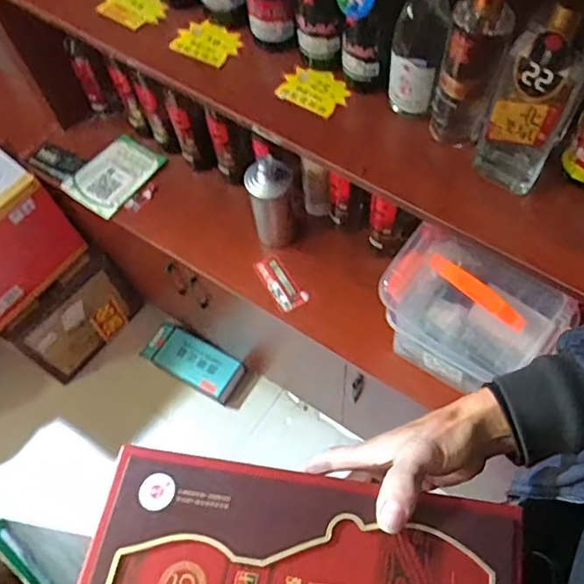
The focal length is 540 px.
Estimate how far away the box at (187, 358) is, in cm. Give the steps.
Opposite edges: (153, 336), (237, 387)
True span ≈ 27.0 cm
Span in the image = √((237 − 153)² + (387 − 336)²) = 98 px
Depth = focal length × true span ÷ span in the image = 540 × 27.0 ÷ 98 = 148.8 cm
